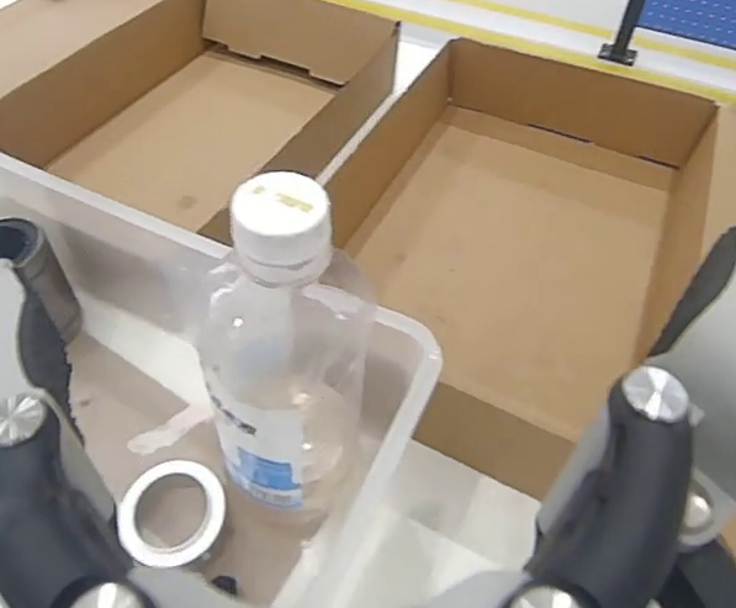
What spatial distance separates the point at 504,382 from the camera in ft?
1.164

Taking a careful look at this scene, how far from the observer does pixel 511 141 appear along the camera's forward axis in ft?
1.633

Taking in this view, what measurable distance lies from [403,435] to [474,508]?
0.346ft

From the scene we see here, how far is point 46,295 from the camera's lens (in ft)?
1.065

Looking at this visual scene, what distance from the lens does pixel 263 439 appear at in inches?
8.93

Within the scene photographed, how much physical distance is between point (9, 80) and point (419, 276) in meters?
0.356

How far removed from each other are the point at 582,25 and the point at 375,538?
2.238 meters

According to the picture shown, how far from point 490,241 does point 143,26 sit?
36.2 centimetres

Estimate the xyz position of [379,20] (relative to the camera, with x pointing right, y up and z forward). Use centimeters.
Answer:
(1.1, 24.5, 49.1)

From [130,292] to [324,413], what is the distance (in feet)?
0.625

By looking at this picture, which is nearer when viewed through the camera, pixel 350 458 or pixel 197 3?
pixel 350 458

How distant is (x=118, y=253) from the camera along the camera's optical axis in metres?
0.326

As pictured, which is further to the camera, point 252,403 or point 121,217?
point 121,217

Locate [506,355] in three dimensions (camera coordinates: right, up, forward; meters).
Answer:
(0.083, -0.031, 0.367)

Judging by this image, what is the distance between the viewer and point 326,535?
11.73 inches

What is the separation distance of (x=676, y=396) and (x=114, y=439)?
0.304m

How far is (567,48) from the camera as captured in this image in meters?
2.158

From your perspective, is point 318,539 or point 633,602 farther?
point 318,539

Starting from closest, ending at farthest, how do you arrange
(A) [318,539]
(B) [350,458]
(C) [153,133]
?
(B) [350,458], (A) [318,539], (C) [153,133]

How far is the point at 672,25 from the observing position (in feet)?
5.985

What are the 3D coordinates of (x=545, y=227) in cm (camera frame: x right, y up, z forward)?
(13.1, 5.6, 43.7)

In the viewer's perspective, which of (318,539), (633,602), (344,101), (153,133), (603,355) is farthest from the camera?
(153,133)

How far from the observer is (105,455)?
0.316 meters
